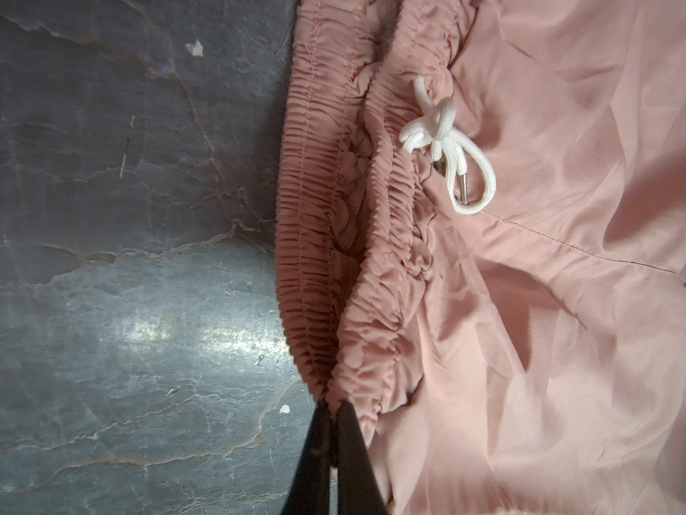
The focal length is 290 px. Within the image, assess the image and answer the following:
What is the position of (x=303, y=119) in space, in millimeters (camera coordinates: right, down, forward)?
(-19, -62, 138)

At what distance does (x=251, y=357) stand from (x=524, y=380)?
0.554ft

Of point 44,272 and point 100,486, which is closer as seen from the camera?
point 44,272

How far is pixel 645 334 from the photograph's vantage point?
0.767ft

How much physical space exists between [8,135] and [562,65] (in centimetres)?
27.1

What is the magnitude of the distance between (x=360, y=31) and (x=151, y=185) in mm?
120

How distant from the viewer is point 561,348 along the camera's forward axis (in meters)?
0.203

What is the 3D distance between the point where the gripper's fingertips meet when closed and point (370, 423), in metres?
0.013

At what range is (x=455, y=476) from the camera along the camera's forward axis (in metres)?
0.204

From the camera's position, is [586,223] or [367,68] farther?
[586,223]

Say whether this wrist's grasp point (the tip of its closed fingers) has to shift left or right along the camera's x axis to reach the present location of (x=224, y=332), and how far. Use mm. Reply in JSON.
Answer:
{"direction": "left", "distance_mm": 60}

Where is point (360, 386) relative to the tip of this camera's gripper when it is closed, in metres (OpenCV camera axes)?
(0.010, -0.011, 0.001)

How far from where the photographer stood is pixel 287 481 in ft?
0.631

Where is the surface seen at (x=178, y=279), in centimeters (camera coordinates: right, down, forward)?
(-8.2, 1.0, 14.0)

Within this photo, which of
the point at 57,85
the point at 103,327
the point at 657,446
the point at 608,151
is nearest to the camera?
the point at 57,85

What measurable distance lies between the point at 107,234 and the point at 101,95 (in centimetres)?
5.4

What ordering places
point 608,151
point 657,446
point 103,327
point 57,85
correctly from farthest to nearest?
point 657,446
point 608,151
point 103,327
point 57,85

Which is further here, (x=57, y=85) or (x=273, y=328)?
(x=273, y=328)

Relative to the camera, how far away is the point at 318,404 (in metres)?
0.093

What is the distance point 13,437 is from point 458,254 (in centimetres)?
23.6

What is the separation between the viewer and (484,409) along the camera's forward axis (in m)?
0.191

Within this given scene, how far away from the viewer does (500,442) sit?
20.7 cm

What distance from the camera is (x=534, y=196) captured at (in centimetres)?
17.9

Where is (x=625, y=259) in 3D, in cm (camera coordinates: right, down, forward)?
(20.1, 0.2, 21.4)

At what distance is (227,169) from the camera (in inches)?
5.38

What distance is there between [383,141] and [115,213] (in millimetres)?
125

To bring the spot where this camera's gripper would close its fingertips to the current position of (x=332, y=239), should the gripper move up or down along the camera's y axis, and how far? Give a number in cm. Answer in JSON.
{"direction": "up", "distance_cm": 5.8}
